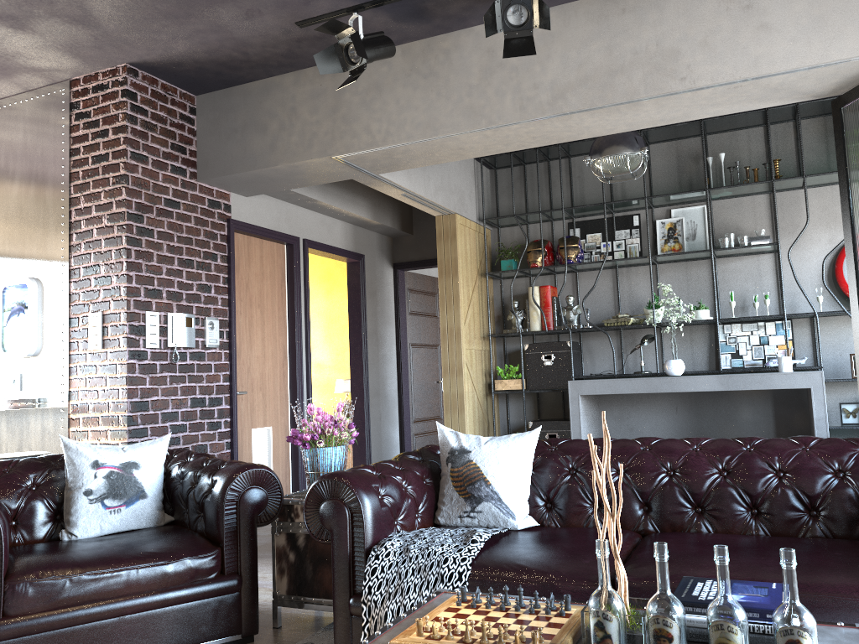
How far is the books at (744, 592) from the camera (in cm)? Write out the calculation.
Opposite edges: (674, 591), (780, 604)
Real size ≈ 27.0 cm
Apparent size = √((780 - 674)² + (604 - 591)²) = 107 px
Focal length ≈ 740 px
Distance = focal length × real size / apparent size = 740 × 27.0 / 107 = 186.7 cm
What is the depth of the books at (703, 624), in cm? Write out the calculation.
Opposite edges: (686, 620), (772, 628)
Real size ≈ 21.9 cm
Apparent size = √((772 - 686)² + (628 - 620)²) = 86 px
Distance = focal length × real size / apparent size = 740 × 21.9 / 86 = 188.4 cm
